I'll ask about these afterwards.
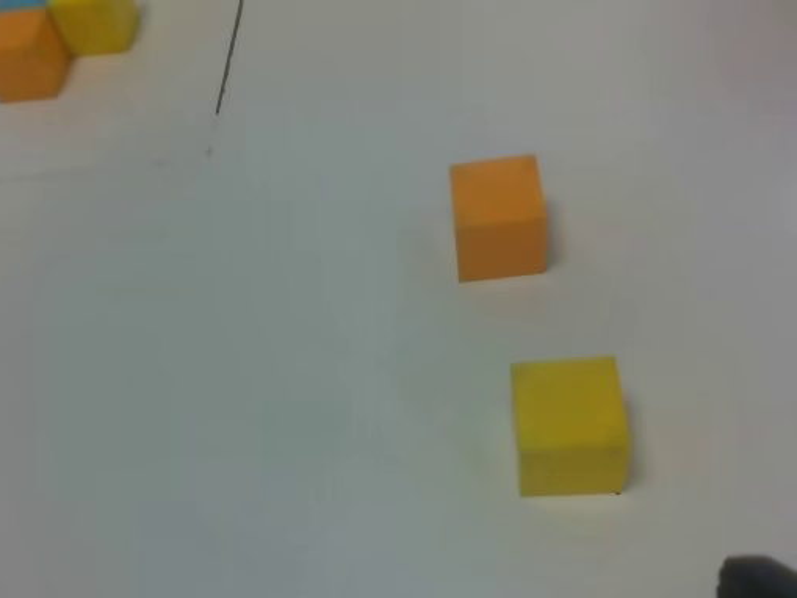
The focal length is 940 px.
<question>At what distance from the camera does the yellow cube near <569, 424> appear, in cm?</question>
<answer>35.8 cm</answer>
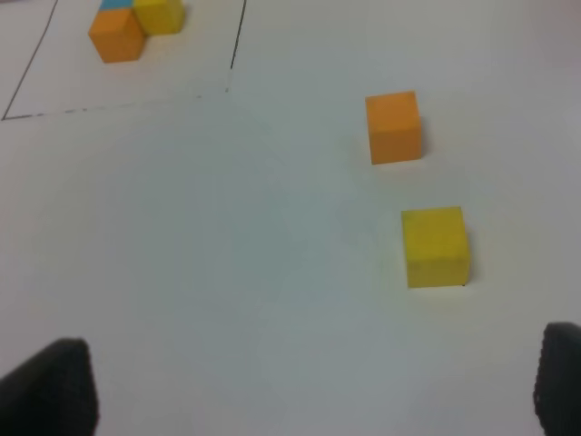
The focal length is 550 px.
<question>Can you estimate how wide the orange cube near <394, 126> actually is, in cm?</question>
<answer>4.0 cm</answer>
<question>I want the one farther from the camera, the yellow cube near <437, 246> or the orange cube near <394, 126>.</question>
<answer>the orange cube</answer>
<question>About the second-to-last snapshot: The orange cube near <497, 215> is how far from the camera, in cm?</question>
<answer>42.9 cm</answer>
